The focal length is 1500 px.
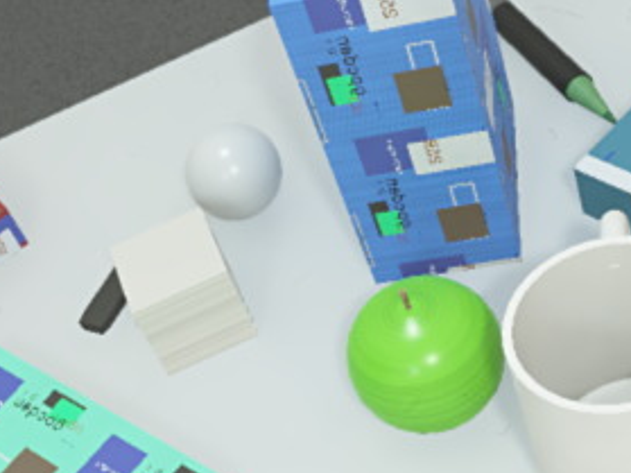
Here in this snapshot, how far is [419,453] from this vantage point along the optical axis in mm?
597

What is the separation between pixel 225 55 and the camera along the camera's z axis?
2.647ft

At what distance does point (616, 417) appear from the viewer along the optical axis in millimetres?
485

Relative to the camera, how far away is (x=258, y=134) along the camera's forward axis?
2.289 ft

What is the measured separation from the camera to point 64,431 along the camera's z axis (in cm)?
64.5
